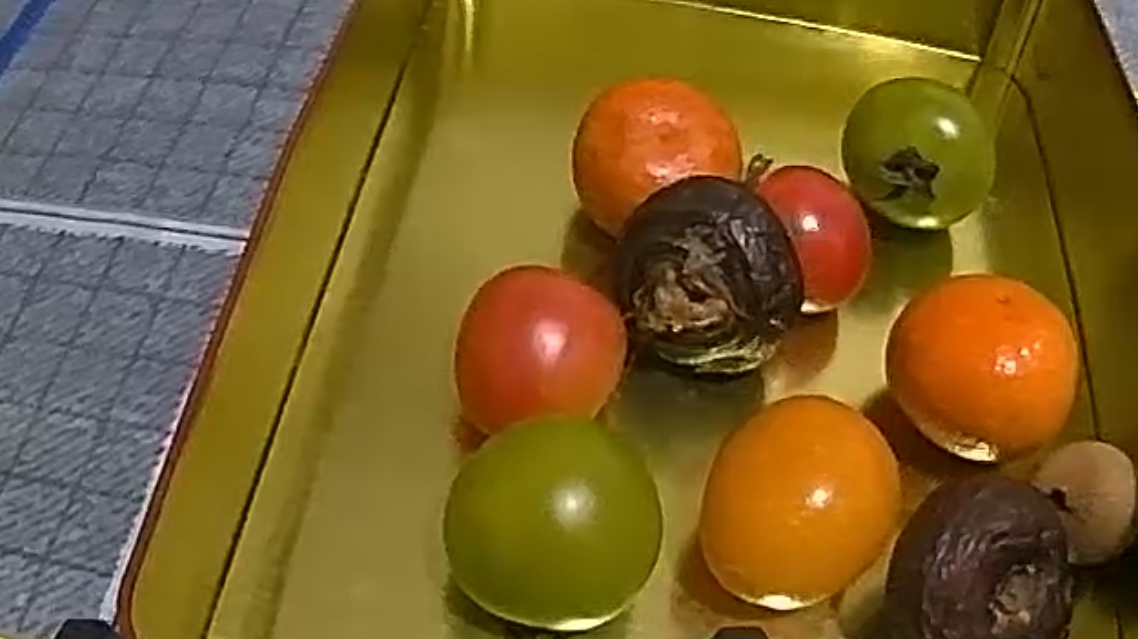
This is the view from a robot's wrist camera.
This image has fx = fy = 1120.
To drag the orange @ <984, 361> away from the dark fruit @ <711, 279>, should I pull it leftward in the picture? no
Pulling a blind down over this picture from the top, which disappears first: the green tomato @ <548, 517> or the dark fruit @ <711, 279>? the dark fruit
If the image were flipped only top to bottom, which side of the green tomato @ <548, 517> would the orange @ <984, 361> be on, right or left? right
